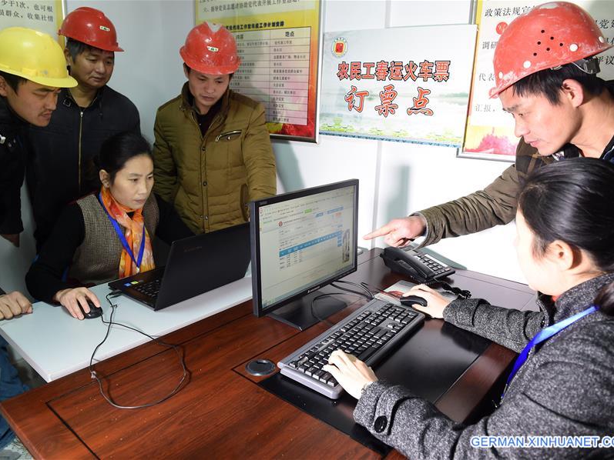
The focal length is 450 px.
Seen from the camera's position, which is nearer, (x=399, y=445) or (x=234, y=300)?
(x=399, y=445)

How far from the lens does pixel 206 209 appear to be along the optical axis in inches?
92.0

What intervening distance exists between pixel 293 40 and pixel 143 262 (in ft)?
4.31

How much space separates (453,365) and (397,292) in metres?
0.45

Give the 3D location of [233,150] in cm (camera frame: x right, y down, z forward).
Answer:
(-38, -41, 228)

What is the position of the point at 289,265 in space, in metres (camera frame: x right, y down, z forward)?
(-0.05, 0.10, 1.30)

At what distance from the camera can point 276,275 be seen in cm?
126

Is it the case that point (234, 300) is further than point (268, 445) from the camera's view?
Yes

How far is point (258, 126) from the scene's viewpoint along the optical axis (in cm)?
231

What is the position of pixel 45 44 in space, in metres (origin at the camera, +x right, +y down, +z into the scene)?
(-0.93, -0.66, 1.57)

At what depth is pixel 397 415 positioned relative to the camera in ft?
2.82

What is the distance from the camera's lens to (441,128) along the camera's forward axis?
1.88 meters

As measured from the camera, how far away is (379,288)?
1636mm

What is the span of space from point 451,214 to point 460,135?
1.19 feet

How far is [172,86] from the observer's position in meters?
2.84

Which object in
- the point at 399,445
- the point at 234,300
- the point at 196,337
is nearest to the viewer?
the point at 399,445

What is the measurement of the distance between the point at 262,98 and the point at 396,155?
2.89ft

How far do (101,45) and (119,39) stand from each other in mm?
548

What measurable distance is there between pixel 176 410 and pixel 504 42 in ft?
4.13

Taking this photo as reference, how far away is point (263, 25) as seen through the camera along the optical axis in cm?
238

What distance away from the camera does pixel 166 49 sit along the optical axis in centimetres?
282

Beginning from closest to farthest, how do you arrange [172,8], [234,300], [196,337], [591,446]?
[591,446] < [196,337] < [234,300] < [172,8]

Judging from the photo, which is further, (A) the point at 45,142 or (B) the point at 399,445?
(A) the point at 45,142
